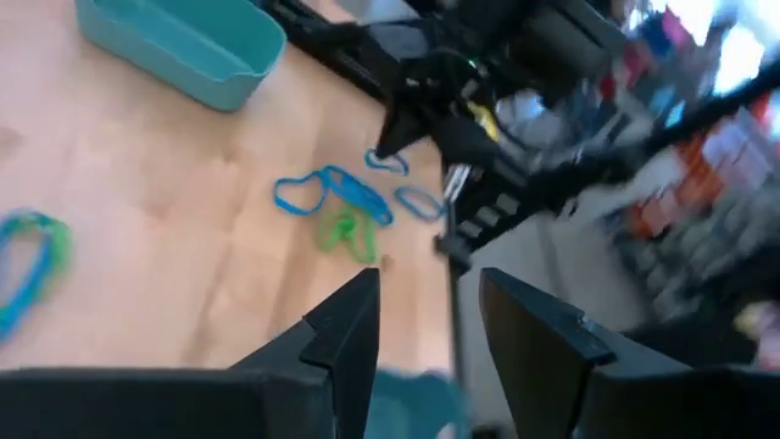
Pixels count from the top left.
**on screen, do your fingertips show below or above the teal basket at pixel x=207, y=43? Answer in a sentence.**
The fingertips appear below the teal basket at pixel x=207, y=43 in the photo.

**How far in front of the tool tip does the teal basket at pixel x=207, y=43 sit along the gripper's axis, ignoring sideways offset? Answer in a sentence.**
Looking down the gripper's axis, the fingertips are behind the teal basket at pixel x=207, y=43 by 33.3 centimeters.

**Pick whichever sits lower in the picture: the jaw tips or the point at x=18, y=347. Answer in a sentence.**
In the picture, the point at x=18, y=347 appears lower than the jaw tips.

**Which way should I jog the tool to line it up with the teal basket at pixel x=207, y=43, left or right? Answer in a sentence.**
To reach the teal basket at pixel x=207, y=43, the hand has to go left.

